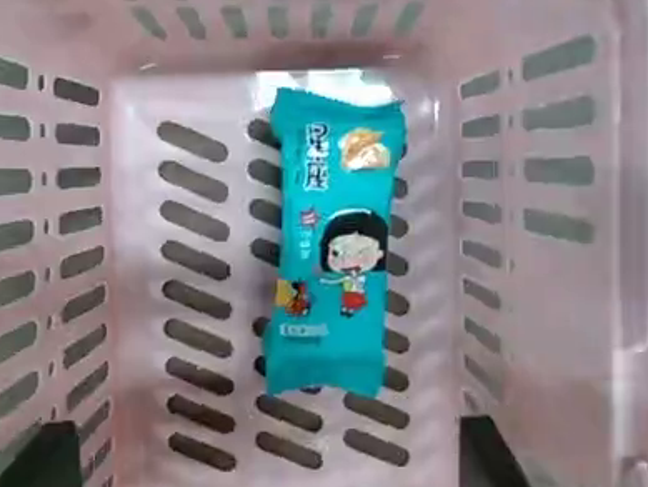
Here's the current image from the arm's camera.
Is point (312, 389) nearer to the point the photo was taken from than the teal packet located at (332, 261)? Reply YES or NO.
NO

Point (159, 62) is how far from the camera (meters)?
0.283 m

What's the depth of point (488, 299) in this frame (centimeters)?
25.7 cm

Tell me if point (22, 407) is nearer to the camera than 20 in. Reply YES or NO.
YES

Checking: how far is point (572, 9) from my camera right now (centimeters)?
17.3 cm

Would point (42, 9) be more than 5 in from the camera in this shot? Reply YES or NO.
YES

